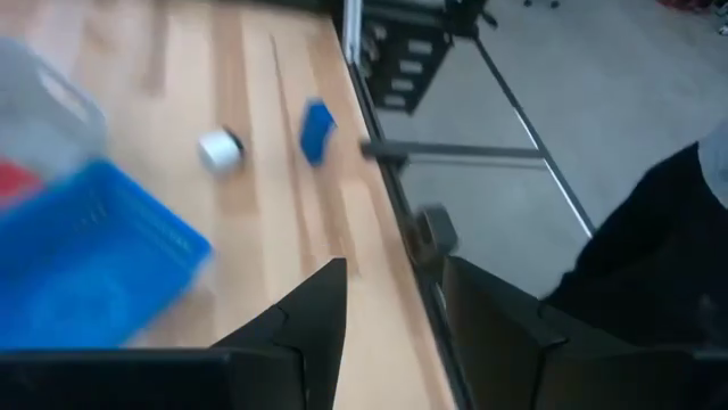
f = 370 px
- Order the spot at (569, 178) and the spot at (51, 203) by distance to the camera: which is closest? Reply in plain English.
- The spot at (51, 203) is in front.
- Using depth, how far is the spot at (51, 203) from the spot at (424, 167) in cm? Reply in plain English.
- Roughly 160cm in a straight line.
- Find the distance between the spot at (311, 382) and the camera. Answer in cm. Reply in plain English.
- 6cm from the camera.
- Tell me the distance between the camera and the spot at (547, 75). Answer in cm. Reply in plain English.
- Depth: 267cm.
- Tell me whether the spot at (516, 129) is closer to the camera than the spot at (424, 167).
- no
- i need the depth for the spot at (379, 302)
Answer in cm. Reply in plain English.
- About 34cm from the camera.
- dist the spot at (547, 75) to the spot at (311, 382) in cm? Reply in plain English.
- Somewhere around 310cm.
